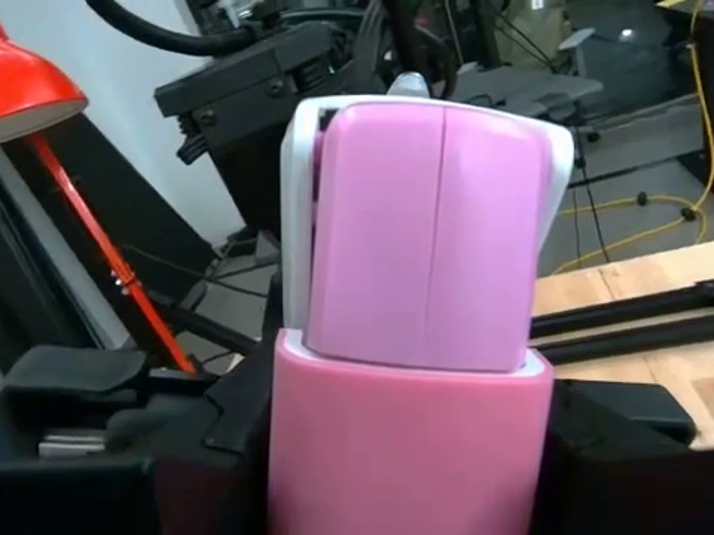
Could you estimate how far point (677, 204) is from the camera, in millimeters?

2311 mm

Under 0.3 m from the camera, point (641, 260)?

no

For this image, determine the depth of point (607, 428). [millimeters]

66 mm

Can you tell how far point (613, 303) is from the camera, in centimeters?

61.4 cm

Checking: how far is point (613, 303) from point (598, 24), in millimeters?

3212 mm

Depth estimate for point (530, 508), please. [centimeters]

6.7 cm

